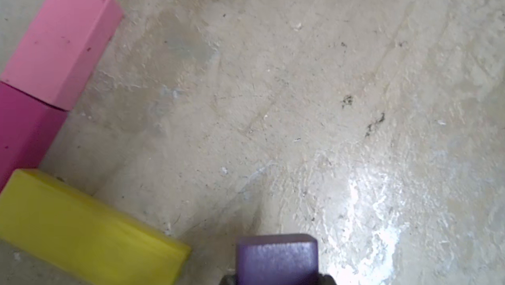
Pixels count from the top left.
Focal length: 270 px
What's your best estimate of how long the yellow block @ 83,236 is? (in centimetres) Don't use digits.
nine centimetres
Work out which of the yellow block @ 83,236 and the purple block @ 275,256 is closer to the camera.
the purple block
